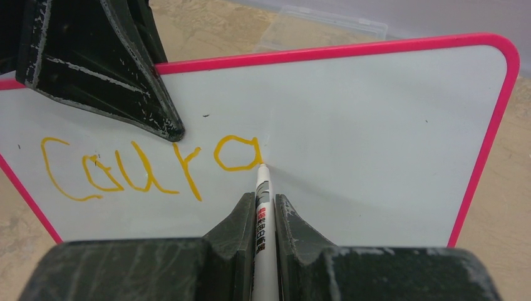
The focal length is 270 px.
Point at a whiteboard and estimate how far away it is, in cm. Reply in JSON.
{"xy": [367, 119], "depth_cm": 17.5}
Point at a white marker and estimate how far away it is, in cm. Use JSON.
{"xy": [264, 204], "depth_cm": 13.2}
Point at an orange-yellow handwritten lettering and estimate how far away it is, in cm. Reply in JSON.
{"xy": [47, 139], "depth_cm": 19.0}
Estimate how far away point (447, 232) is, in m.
0.221
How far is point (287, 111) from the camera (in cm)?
17.4
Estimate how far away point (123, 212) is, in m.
0.223
